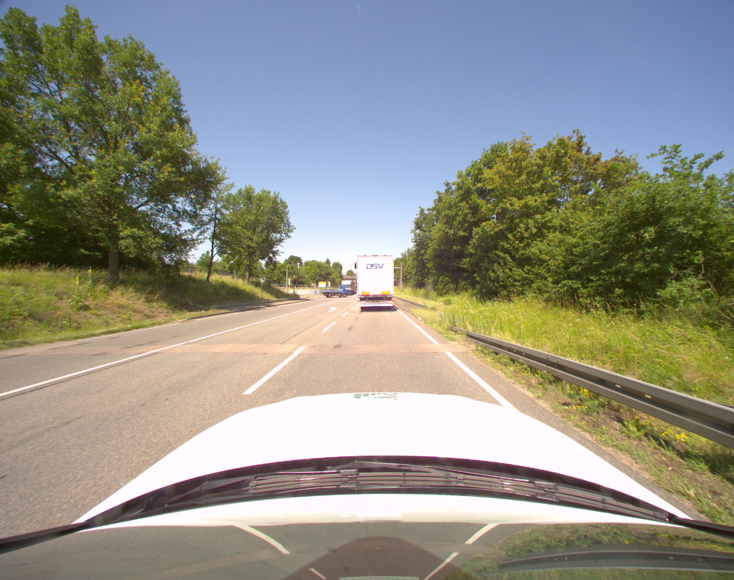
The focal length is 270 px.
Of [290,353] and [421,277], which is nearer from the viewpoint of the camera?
[290,353]

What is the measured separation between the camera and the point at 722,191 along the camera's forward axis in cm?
643

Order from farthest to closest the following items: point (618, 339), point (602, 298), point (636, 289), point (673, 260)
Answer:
point (602, 298), point (636, 289), point (673, 260), point (618, 339)

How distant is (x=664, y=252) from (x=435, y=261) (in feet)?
73.6

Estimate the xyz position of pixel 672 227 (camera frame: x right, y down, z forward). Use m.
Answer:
(7.19, -1.44, 6.57)

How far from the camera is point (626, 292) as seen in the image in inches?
305

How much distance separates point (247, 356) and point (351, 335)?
3.54 metres

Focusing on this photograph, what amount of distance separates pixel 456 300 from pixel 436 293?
512 cm

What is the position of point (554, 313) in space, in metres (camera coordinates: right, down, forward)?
(6.22, 0.83, 9.38)

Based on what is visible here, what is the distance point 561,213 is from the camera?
11.2 meters

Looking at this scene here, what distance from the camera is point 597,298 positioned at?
27.1 ft

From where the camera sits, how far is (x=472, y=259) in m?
19.9

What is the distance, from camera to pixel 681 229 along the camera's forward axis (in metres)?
6.06

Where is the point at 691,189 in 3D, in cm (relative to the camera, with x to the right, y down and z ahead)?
(703, -214, 604)

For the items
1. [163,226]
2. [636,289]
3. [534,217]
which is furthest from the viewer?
[163,226]

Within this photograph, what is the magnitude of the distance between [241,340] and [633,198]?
11.6 metres

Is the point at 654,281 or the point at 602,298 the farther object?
the point at 602,298

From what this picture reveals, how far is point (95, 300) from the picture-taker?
556 inches

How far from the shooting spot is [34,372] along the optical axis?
519 centimetres

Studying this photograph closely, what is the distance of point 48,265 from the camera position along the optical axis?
2083 centimetres

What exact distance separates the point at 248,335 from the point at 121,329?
587cm

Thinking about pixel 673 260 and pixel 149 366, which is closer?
pixel 149 366

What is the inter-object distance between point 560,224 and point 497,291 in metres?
4.35
